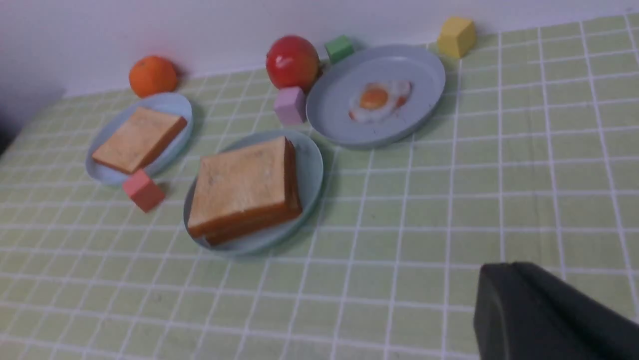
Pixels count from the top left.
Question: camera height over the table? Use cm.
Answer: approximately 38.3 centimeters

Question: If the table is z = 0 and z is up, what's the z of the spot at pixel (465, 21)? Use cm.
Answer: approximately 3.6 centimeters

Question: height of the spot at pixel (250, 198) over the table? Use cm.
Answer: approximately 4.5 centimeters

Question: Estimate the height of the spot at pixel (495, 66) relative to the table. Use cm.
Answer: approximately 0.0 centimeters

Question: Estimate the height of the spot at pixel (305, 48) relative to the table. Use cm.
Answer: approximately 6.3 centimeters

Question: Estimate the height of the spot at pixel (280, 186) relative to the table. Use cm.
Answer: approximately 4.4 centimeters

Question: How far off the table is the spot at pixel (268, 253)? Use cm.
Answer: approximately 0.0 centimeters

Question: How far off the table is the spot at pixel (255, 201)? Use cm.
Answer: approximately 4.5 centimeters

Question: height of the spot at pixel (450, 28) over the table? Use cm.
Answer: approximately 3.5 centimeters

